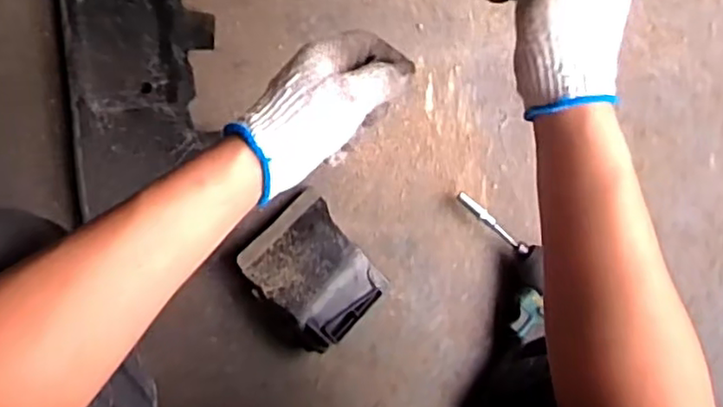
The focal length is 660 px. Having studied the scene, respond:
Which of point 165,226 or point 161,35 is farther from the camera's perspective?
point 161,35

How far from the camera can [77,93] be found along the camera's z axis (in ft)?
2.240

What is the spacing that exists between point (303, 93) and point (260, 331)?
1.287ft

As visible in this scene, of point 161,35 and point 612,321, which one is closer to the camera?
point 612,321

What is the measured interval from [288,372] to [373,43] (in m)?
0.424

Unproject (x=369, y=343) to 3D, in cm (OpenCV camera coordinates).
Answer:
(0.9, 15.9, 75.6)

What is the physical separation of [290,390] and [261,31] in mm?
400

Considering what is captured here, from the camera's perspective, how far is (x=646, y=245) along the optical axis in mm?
385

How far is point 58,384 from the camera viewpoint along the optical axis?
356mm

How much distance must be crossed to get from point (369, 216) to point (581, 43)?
0.416 metres

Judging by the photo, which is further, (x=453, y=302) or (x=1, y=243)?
(x=453, y=302)

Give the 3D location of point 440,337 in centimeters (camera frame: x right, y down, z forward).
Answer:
(9.0, 15.3, 76.3)

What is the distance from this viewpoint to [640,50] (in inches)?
31.06

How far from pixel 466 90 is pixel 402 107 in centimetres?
7.8

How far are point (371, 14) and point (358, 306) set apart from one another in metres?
0.321

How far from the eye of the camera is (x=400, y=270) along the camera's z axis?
2.483 ft

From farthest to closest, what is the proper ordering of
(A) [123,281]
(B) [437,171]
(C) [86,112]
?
(B) [437,171], (C) [86,112], (A) [123,281]

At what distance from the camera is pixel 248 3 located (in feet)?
2.384

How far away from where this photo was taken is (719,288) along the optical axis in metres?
0.814

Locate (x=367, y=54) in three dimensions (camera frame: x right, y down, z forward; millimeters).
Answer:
(4, -102, 453)

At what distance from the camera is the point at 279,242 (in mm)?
715

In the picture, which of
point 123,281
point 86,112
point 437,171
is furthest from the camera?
point 437,171

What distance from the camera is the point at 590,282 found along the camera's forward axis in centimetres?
39.1
